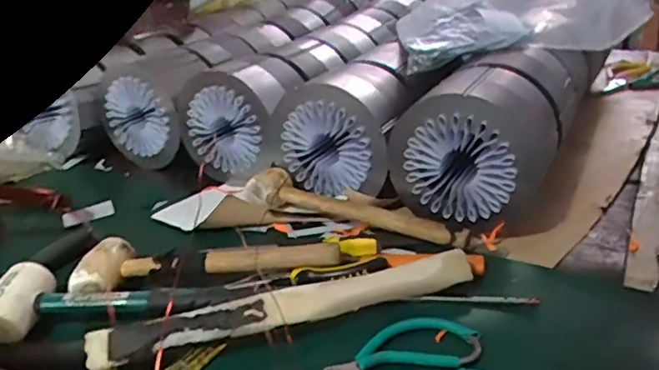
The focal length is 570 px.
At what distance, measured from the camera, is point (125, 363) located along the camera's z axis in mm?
445

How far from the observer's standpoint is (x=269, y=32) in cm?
102.4

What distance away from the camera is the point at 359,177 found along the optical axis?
66.5cm

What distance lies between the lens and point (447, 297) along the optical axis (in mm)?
517

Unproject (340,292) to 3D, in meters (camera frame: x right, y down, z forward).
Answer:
(0.010, 0.093, 0.492)

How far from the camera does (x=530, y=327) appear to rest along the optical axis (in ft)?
1.566

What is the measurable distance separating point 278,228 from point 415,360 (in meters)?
0.268

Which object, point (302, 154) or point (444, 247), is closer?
point (444, 247)

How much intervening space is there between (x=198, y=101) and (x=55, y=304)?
0.325m

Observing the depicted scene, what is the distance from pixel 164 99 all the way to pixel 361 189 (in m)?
0.313

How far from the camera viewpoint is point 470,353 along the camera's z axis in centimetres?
45.2

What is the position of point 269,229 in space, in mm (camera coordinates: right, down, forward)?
(-70, 52, 667)

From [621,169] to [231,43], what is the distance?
62.2 centimetres

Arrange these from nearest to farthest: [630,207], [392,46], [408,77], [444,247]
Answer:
[444,247], [630,207], [408,77], [392,46]

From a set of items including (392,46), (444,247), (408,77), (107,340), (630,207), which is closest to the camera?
(107,340)

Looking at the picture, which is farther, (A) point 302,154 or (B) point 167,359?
(A) point 302,154

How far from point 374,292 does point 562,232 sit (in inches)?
9.17

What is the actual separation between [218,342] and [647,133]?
651mm

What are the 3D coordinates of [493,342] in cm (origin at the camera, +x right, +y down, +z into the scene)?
(13.3, 12.9, 46.6)

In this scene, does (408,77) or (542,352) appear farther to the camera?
(408,77)

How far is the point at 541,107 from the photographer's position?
2.035 ft

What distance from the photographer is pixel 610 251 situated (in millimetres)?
582

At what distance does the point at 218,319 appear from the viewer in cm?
46.5
